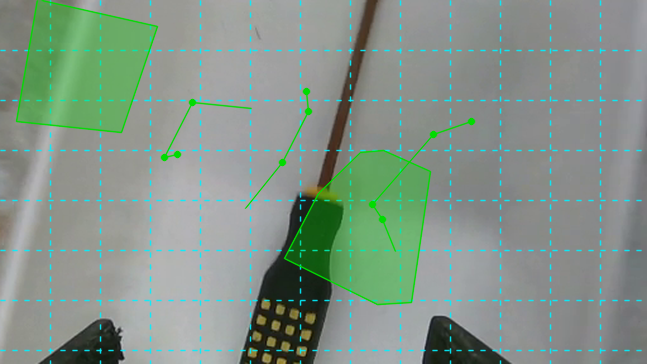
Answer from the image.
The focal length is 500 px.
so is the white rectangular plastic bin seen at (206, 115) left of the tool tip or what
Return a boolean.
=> true
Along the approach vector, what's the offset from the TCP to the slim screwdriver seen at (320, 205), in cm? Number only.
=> 8.5
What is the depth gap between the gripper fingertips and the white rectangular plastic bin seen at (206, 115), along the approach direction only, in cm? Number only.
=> 13.0
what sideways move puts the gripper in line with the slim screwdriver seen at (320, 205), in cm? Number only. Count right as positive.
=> 1.8
